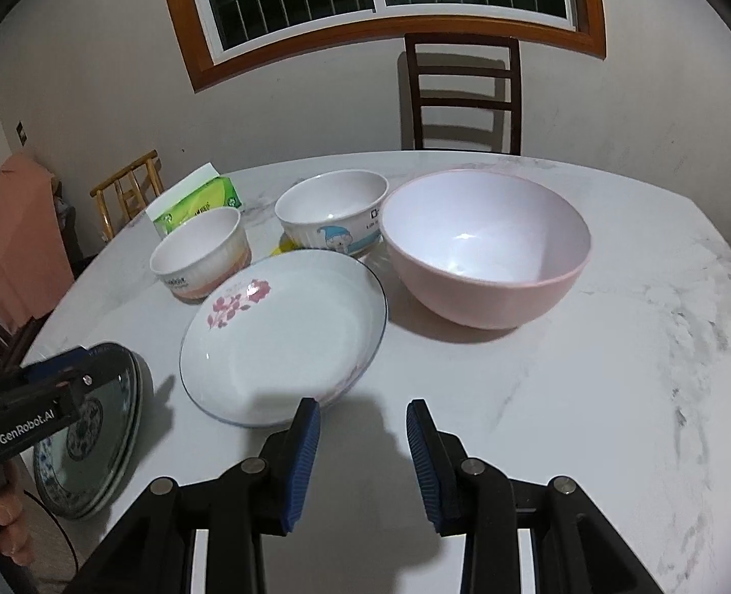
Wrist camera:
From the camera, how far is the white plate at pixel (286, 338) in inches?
10.0

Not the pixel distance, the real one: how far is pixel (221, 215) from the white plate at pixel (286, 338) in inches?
7.2

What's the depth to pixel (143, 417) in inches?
8.4

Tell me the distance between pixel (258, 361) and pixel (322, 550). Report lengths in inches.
6.0

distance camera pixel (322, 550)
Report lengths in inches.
5.2

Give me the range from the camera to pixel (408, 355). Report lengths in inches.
8.8

